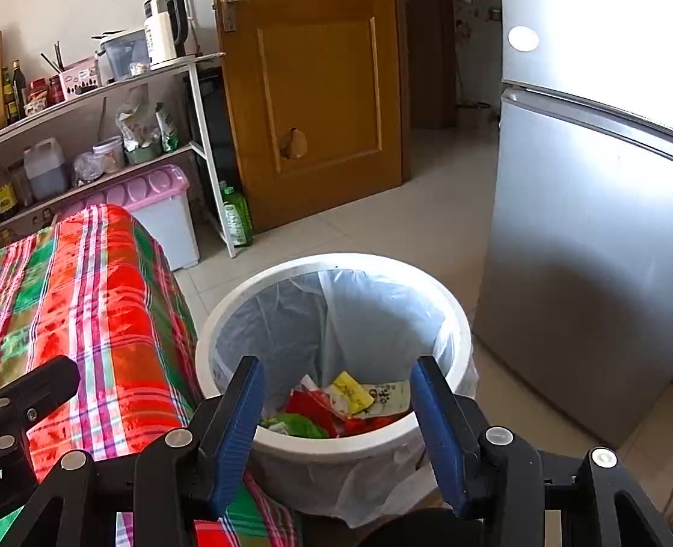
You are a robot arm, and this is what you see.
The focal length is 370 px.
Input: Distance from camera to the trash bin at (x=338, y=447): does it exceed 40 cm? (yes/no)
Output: No.
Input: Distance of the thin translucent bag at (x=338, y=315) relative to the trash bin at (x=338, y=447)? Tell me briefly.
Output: About 21.5 cm.
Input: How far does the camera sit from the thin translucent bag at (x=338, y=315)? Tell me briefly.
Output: 42.6 cm or so.
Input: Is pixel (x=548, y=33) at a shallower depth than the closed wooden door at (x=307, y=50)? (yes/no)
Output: Yes.
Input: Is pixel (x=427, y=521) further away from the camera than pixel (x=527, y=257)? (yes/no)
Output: No.
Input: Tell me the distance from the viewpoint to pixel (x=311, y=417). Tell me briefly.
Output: Looks like 36.9 cm.
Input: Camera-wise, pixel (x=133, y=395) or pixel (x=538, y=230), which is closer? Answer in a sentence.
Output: Pixel (x=133, y=395) is nearer.
